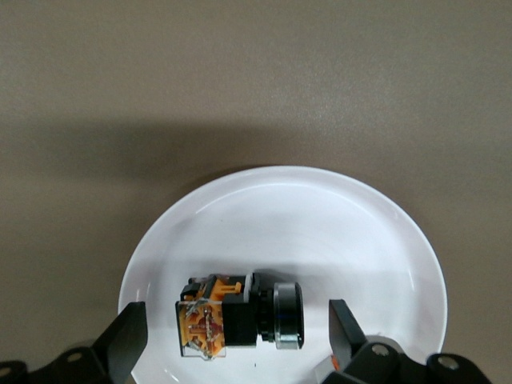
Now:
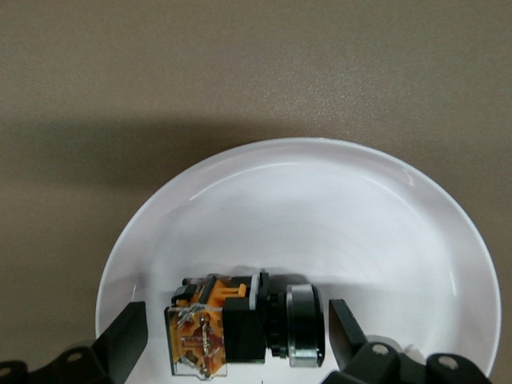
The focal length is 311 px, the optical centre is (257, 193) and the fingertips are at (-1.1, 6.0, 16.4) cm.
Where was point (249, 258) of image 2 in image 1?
[243, 260]
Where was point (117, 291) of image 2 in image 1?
[135, 287]
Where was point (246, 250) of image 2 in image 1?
[241, 254]
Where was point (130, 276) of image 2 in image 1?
[146, 275]
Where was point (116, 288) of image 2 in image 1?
[135, 285]
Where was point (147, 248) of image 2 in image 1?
[160, 253]
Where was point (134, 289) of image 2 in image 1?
[149, 285]
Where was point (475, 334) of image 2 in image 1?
[429, 321]
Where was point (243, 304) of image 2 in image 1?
[239, 298]
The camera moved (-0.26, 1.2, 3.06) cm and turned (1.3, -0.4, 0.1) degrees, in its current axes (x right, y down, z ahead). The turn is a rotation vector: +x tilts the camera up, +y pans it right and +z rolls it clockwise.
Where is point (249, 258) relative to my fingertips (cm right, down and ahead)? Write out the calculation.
In image 1: (243, 260)
Lens distortion: small
Corrected for the turn = (243, 260) rotated by (-1.3, 0.4, -0.1) degrees = (245, 267)
Disparity in y = 267 - 258 = 9 px, too small to triangulate
Depth ≈ 15.1 cm
Right of the camera = (x - centre x) * depth / focal length = (249 - 257) * 15.1 / 311 = -0.4 cm
Down from the camera = (y - centre y) * depth / focal length = (258 - 193) * 15.1 / 311 = 3.2 cm
From the fingertips = (right, down, depth) - fingertips = (-0.4, 3.2, 15.1) - (-1.1, 6.0, 16.4) = (0.7, -2.8, -1.3) cm
Between the fingers? no
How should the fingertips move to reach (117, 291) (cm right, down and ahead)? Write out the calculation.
In image 1: (135, 287)
Lens distortion: small
Corrected for the turn = (135, 287) rotated by (-1.3, 0.4, -0.1) degrees = (137, 295)
Disparity in x = 137 - 117 = 20 px
Pixels from centre = 137 - 257 = -120 px
Depth = (focal length * move right - pixels from centre * move ahead) / disparity = (311 * (-0.26) - (-120) * 3.06) / 20 = (-80.86 - (-367.2)) / 20 = 286.34 / 20 = 14.3 cm
Right of the camera = (x - centre x) * depth / focal length = (117 - 257) * 14.3 / 311 = -6.4 cm
Down from the camera = (y - centre y) * depth / focal length = (291 - 193) * 14.3 / 311 = 4.5 cm
From the fingertips = (right, down, depth) - fingertips = (-6.4, 4.5, 14.3) - (-1.1, 6.0, 16.4) = (-5.3, -1.5, -2.1) cm
Between the fingers? no
